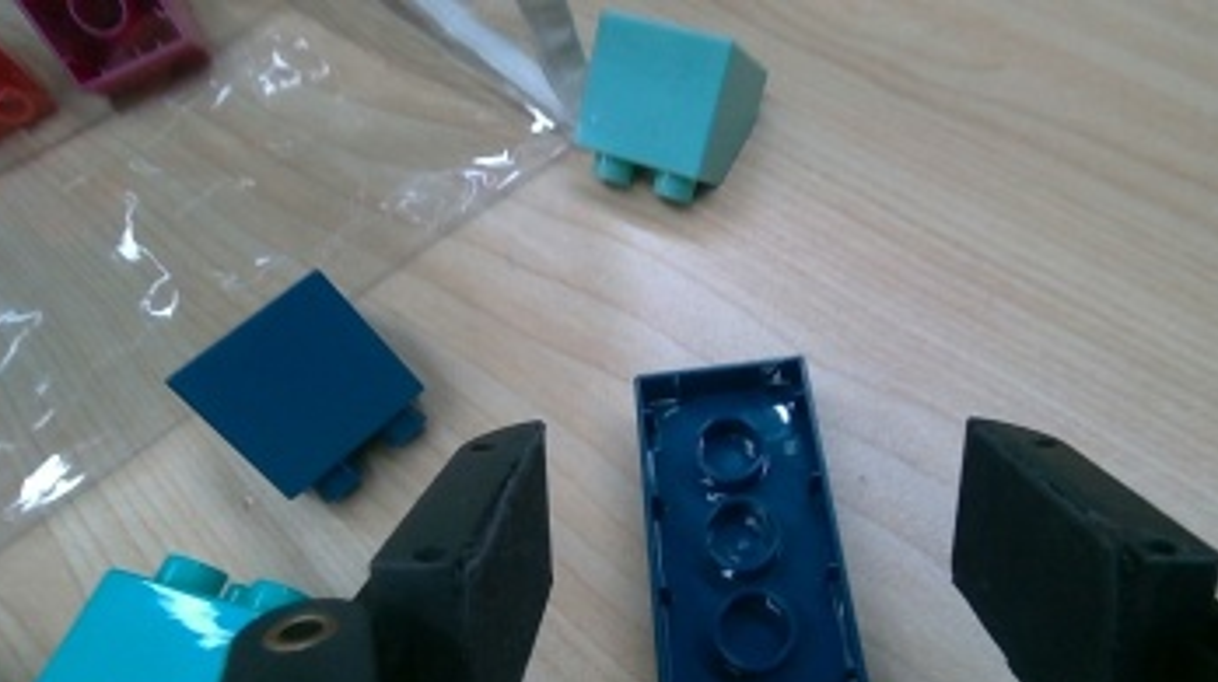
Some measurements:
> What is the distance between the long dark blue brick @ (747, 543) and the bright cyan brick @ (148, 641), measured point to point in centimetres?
Roughly 9.0 centimetres.
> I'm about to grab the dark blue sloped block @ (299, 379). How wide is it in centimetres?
Roughly 3.1 centimetres.
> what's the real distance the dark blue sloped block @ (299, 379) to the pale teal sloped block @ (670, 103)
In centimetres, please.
Roughly 9.3 centimetres.
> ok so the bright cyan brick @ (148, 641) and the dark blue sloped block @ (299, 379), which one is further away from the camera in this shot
The dark blue sloped block.
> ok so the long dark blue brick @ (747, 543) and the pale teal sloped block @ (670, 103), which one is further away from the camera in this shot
The pale teal sloped block.
